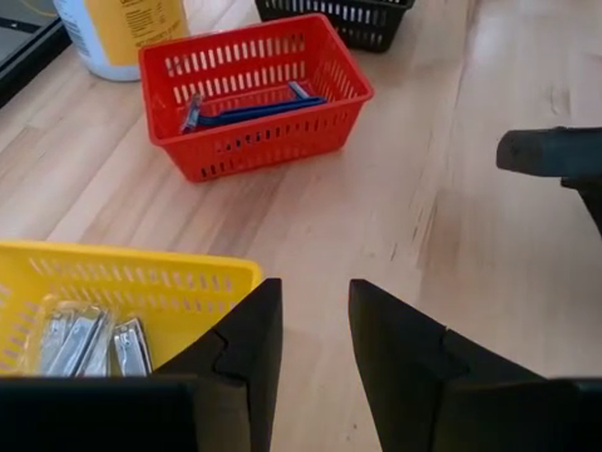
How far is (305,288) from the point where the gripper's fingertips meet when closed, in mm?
150

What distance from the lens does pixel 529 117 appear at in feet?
1.145

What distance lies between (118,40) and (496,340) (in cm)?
36.7

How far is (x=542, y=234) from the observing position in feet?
0.930

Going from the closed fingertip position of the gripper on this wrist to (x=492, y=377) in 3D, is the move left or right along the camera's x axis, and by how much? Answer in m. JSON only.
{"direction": "right", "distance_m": 0.023}

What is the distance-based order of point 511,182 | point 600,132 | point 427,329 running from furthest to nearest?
point 511,182, point 600,132, point 427,329

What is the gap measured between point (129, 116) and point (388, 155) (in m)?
0.224

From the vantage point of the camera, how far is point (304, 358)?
23.3 cm

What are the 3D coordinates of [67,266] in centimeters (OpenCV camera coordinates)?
(-12.8, 2.2, 21.5)

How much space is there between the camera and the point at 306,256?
27.1 centimetres

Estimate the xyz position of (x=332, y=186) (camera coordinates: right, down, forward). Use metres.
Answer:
(0.023, -0.029, 0.306)

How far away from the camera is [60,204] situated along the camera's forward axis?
0.294 m

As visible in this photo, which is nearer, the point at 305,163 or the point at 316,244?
the point at 316,244

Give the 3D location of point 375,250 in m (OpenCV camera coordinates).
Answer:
(0.049, 0.016, 0.274)

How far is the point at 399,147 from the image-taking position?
1.079 feet

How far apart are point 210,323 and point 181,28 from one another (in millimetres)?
288

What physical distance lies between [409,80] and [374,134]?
0.080 metres

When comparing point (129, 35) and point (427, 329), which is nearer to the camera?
point (427, 329)

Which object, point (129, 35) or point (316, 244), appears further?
point (129, 35)

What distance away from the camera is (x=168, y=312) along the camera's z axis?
235 millimetres

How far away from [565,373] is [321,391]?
5.36 inches

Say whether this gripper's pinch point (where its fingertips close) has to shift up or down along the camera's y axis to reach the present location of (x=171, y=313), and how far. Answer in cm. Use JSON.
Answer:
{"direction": "down", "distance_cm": 3.1}

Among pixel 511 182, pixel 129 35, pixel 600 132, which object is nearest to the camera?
pixel 600 132

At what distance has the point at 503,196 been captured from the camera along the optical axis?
0.302 meters

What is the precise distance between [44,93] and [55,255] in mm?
238

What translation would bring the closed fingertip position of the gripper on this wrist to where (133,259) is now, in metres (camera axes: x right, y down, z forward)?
(-0.091, -0.003, 0.096)

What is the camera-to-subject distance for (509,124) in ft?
1.129
